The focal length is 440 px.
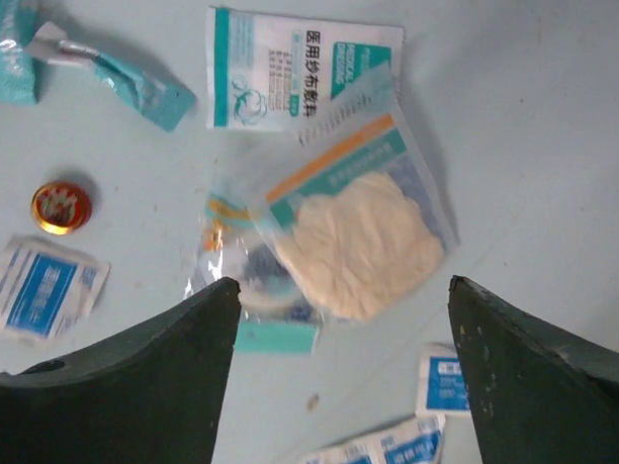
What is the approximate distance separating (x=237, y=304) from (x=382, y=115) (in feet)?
0.430

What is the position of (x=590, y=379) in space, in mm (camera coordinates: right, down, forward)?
(43, 23, 63)

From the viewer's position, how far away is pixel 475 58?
0.784ft

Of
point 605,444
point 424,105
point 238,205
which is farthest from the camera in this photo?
point 424,105

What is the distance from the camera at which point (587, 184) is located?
0.844ft

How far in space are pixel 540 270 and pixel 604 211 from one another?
0.183 feet

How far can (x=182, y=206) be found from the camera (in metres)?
0.239

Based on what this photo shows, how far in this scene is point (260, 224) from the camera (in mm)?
212

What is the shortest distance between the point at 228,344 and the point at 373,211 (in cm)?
11.6

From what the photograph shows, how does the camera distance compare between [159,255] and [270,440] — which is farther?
[270,440]

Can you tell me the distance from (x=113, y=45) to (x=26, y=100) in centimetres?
4.9

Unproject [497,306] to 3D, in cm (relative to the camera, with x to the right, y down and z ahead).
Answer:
(4.9, 1.9, 10.8)

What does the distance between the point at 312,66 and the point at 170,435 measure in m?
0.192

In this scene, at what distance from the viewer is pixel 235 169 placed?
23.9cm

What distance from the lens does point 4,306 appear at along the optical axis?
0.756 feet

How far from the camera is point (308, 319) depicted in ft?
0.830

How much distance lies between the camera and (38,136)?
22.8 cm

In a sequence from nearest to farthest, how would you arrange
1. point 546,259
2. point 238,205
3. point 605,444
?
point 605,444 < point 238,205 < point 546,259

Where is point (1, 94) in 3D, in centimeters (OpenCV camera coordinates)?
(-14.7, -6.6, 22.0)

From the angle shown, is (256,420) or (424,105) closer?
(424,105)

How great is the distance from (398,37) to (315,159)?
0.085 metres

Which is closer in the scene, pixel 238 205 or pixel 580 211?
pixel 238 205

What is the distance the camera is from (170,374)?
0.094 metres
